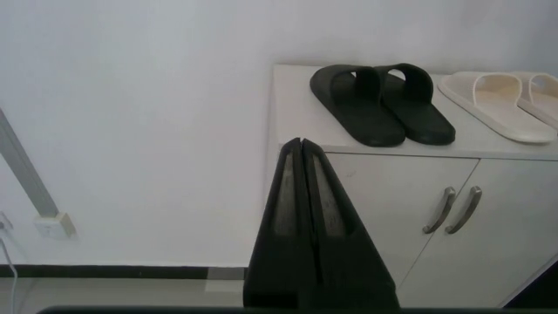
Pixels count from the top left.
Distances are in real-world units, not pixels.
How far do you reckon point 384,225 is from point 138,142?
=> Around 50.2 cm, point to point.
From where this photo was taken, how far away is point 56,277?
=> It's 82.3 cm away.
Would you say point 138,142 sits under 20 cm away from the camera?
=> no
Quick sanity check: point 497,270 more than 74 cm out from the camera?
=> no
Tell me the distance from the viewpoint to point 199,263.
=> It's about 83.0 cm away.
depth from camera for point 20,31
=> I'd say 46.4 cm.
